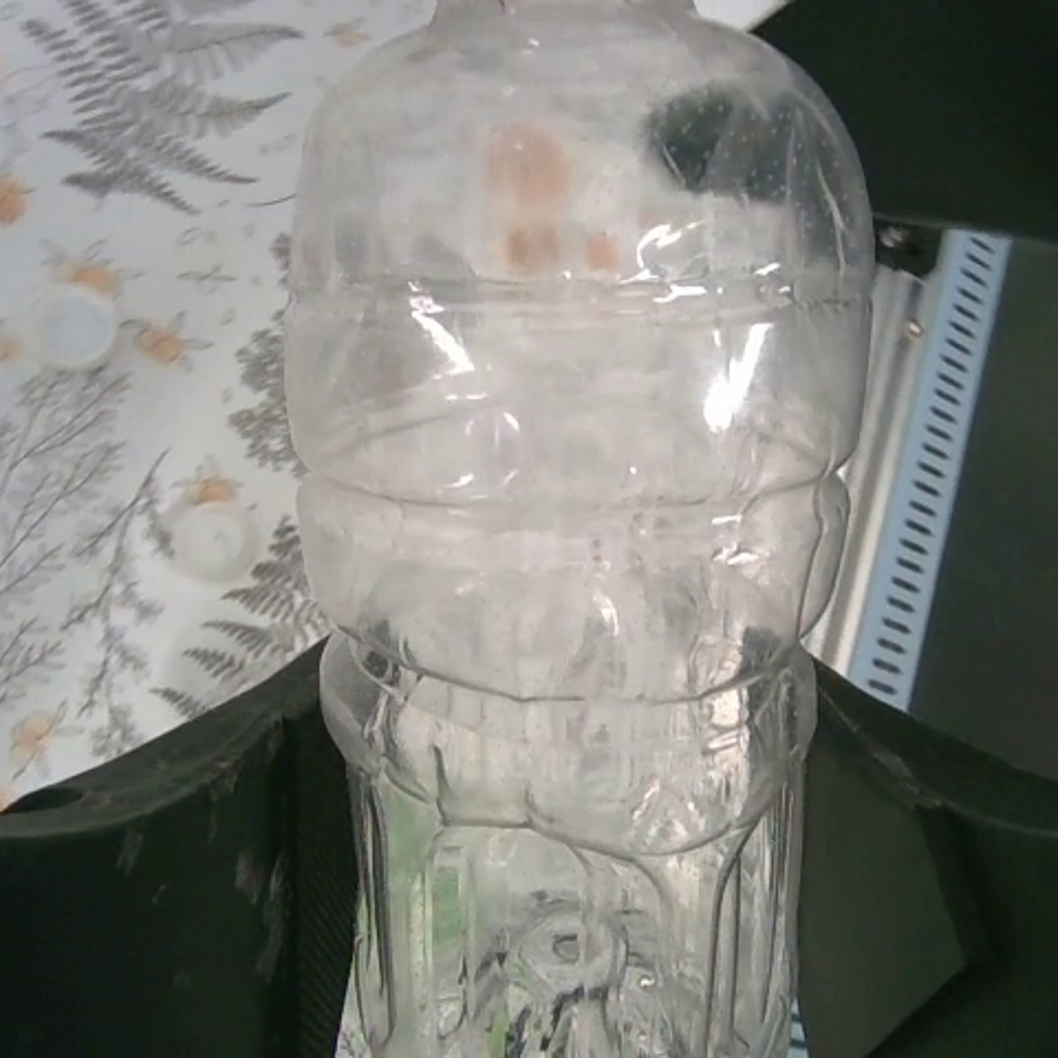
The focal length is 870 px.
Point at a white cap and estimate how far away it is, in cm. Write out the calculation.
Pixel: (69, 325)
Endpoints: (48, 364), (87, 287)
Size in pixels = √((87 − 48)² + (364 − 287)²) = 86 px
True size ≈ 3.4 cm
Distance from the camera = focal length × true size ÷ size in pixels = 870 × 3.4 ÷ 86 = 34.4 cm
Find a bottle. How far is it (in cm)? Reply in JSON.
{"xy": [583, 254], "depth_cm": 7.1}
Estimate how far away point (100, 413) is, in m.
0.33
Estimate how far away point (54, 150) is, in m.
0.34
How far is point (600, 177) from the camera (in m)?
0.07
